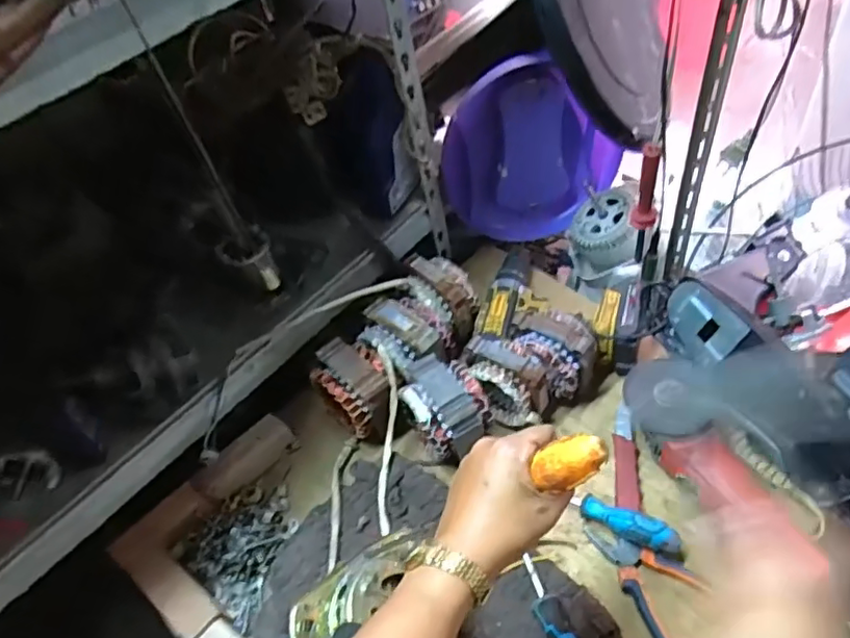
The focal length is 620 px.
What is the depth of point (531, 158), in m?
0.874
